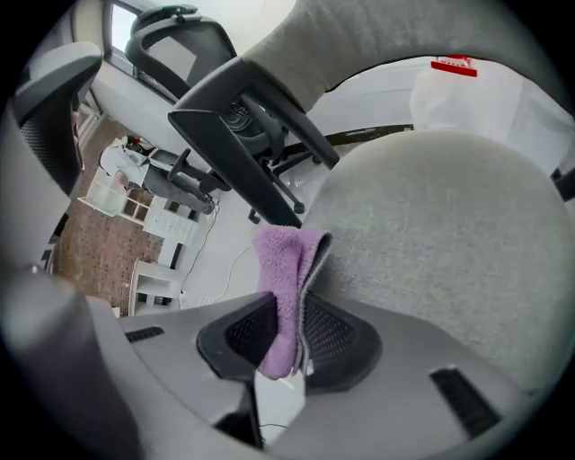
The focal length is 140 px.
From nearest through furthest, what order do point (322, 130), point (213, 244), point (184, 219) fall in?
1. point (322, 130)
2. point (213, 244)
3. point (184, 219)

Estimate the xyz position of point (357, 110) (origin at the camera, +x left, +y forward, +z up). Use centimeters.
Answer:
(-32.6, 52.2, 58.3)

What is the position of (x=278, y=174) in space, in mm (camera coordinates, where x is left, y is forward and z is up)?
(91, 838, 334)

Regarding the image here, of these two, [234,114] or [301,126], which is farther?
[234,114]

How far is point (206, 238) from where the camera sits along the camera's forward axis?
55.77 inches

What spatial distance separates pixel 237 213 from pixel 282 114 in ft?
3.737

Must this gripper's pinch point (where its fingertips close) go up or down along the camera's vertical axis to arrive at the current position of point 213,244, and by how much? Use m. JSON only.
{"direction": "down", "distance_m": 0.130}

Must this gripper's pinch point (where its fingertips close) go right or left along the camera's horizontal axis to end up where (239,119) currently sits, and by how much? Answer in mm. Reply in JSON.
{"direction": "left", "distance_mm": 208}

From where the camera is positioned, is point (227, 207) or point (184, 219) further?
point (184, 219)

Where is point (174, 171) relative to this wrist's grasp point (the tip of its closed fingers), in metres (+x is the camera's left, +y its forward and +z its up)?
(0.483, 0.333, 0.285)

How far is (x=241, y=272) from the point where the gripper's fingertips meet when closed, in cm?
89.2

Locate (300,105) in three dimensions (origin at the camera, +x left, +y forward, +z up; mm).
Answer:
(-11, 149, 165)

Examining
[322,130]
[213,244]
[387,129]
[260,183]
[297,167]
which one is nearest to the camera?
[260,183]

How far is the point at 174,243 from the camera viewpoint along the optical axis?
6.187 feet

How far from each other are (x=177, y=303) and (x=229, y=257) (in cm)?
143.6

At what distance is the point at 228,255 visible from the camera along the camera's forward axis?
1.034m

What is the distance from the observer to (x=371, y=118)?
521 mm

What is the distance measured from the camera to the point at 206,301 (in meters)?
1.021

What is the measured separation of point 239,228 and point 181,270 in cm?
147.5

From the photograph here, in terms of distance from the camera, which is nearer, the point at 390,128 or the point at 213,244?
the point at 390,128

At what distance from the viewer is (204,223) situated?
5.276ft

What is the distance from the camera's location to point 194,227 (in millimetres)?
1774

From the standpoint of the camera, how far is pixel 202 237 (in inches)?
58.82

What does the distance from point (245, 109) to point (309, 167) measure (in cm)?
53.5

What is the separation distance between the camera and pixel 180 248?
195.5 centimetres

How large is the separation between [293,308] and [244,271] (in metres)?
0.873

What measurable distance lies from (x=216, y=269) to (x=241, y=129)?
1.086m
